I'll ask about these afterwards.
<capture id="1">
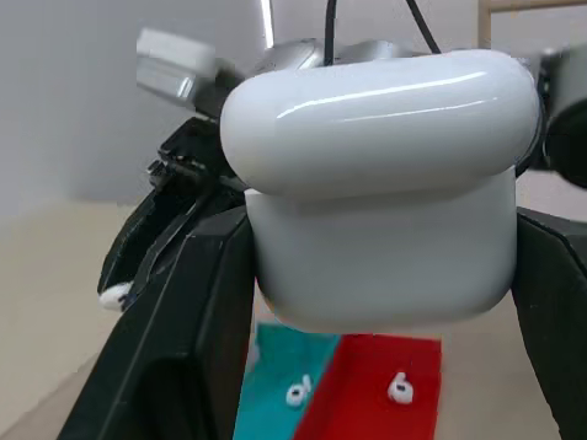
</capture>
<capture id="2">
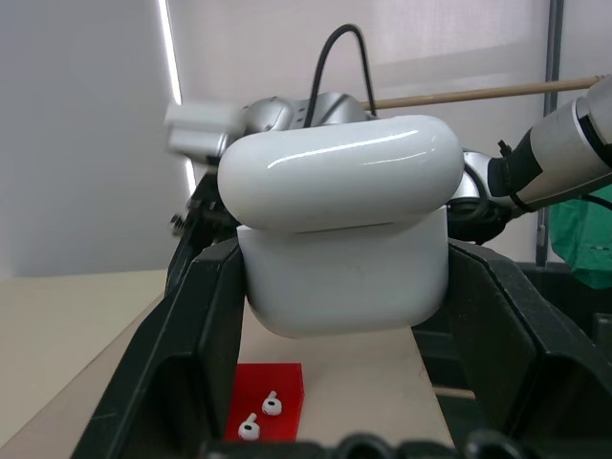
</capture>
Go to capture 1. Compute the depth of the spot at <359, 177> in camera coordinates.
roughly 3.0 inches

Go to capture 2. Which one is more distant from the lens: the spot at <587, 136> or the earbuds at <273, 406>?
the earbuds at <273, 406>

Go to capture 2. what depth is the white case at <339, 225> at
roughly 3.2 inches

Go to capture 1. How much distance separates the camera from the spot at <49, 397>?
roughly 14.8 inches

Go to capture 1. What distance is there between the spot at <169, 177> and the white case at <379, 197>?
roughly 5.8 inches

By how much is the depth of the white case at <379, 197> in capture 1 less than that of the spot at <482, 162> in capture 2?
10.0 inches

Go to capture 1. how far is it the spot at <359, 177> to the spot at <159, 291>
roughly 1.4 inches

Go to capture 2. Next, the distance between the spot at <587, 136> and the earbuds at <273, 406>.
roughly 12.7 inches

